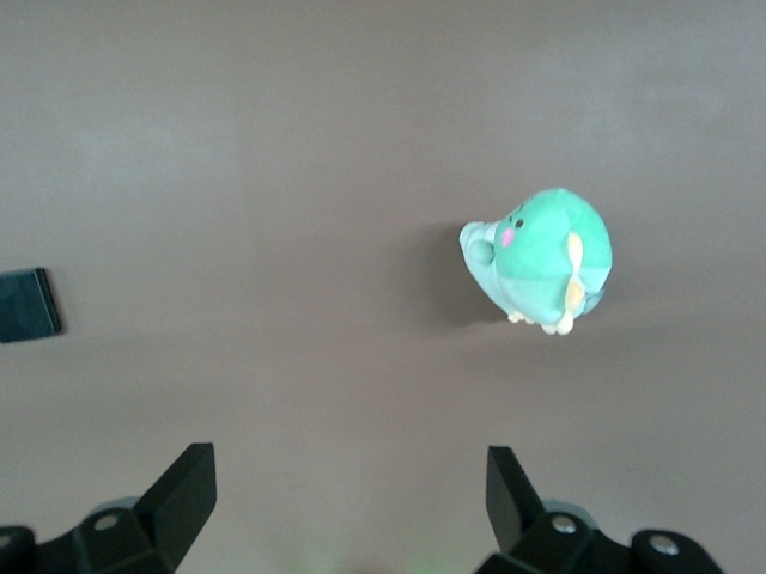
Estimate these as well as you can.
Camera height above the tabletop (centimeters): 57
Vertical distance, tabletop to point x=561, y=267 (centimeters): 18
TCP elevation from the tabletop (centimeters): 42
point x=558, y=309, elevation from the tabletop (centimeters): 17
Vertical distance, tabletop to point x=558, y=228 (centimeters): 17
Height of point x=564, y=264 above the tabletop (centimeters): 18
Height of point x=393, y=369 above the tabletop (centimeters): 0
